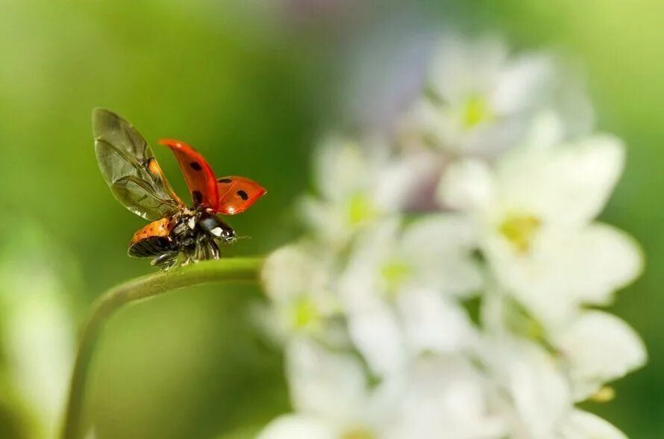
- i need the depth for the blurred white blossom near <489, 97>
- It's 7.5 centimetres away.
- Please determine how far apart the blurred white blossom near <489, 97> and the ladybug near <161, 199> are.
- Around 2.4 centimetres.
- Compute the norm of the vector from the white flower near <548, 222> to the spot at pixel <286, 280>.
- Estimated: 1.8 centimetres.
- Guess how far the white flower near <548, 222> is from the lens.
- Its depth is about 7.1 centimetres.
- Please estimate how far the spot at pixel <209, 99> lies from the spot at pixel <658, 49>.
- About 3.2 centimetres apart.
- How far away from the viewer does the ladybug sit?
- Estimated at 7.1 centimetres.
- If I'm looking through this camera, how far away is the spot at pixel <209, 99>?
- 7.7 centimetres.
